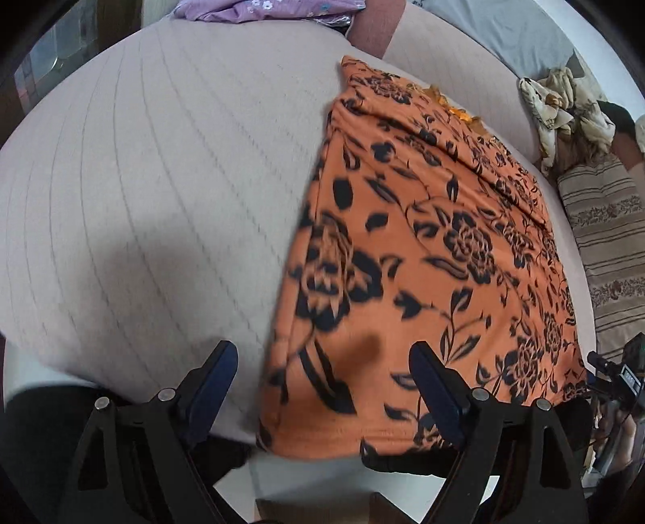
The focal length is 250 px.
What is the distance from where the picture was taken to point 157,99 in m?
0.159

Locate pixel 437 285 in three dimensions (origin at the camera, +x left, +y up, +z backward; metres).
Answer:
(-0.085, -0.008, -0.170)

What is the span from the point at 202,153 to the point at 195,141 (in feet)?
0.055

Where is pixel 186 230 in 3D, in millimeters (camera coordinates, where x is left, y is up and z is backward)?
(83, 28, -134)

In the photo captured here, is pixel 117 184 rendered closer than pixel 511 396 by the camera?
Yes

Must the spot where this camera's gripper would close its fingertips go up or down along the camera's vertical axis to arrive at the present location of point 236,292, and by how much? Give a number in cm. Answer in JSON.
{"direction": "up", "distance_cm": 2.5}

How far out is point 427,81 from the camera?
1.526 ft

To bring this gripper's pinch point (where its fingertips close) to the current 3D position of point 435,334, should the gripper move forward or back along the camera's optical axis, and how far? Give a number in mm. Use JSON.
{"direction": "forward", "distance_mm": 26}

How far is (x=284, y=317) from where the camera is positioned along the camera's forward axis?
13.0 centimetres

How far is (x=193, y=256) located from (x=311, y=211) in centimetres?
7.9

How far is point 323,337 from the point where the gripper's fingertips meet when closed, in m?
0.002

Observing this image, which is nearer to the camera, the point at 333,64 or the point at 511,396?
the point at 511,396

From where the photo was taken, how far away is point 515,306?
0.198 metres

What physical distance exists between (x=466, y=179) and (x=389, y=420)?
0.288 meters

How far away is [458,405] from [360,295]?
0.090 metres

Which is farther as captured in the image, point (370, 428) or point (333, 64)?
point (333, 64)

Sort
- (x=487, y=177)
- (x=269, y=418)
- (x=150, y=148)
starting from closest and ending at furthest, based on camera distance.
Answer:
(x=269, y=418)
(x=150, y=148)
(x=487, y=177)

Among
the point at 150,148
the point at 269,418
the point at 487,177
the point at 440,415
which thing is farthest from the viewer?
the point at 487,177

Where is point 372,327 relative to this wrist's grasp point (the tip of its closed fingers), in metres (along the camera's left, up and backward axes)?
(-0.030, 0.004, -0.012)

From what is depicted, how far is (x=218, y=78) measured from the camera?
194 millimetres

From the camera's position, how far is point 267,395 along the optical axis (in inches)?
4.52

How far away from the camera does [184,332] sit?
0.116m

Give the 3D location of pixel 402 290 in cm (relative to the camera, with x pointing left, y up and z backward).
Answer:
(-5.3, -1.0, -15.8)

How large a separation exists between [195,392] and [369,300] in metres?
0.108

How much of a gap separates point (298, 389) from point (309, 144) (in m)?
0.183

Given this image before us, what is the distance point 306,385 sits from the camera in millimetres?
120

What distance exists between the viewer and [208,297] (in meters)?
0.127
